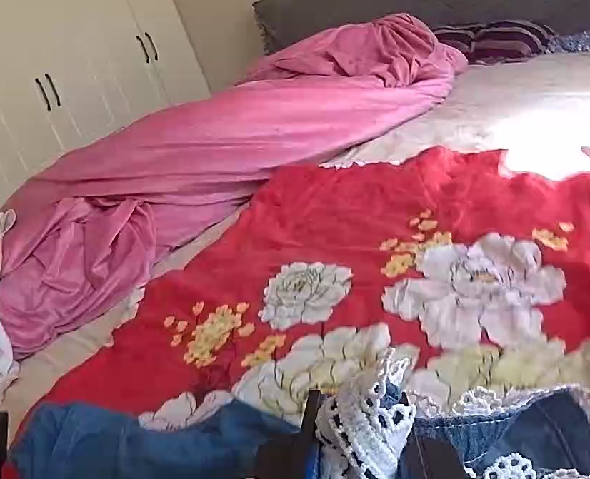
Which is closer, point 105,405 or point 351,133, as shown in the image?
point 105,405

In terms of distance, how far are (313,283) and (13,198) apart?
2.831 feet

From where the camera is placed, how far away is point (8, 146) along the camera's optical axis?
1956 millimetres

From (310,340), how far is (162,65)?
112.45 inches

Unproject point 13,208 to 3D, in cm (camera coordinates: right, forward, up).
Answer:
(-68.2, 89.8, 9.7)

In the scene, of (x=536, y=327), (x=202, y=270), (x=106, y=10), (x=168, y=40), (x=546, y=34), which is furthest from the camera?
(x=168, y=40)

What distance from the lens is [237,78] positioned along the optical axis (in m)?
2.882

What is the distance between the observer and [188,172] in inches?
33.31

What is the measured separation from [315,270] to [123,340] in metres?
0.283

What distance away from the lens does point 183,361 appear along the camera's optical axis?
46.3cm

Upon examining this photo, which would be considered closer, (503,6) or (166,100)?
(503,6)

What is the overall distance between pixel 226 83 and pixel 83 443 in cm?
292.0

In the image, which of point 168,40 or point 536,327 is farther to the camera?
point 168,40

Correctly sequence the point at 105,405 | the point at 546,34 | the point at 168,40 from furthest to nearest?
1. the point at 168,40
2. the point at 546,34
3. the point at 105,405

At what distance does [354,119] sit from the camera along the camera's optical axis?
959mm

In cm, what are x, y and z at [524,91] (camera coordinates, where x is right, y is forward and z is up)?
(57.5, 98.2, 40.4)

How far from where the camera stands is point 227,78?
114.70 inches

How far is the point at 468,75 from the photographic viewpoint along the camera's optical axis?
138.0 centimetres

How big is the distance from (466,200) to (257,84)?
22.40 inches

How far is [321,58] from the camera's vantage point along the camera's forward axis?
118.3 centimetres

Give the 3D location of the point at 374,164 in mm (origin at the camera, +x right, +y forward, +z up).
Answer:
(135, 747, 132)

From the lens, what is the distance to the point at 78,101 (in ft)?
7.509

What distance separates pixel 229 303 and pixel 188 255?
303mm
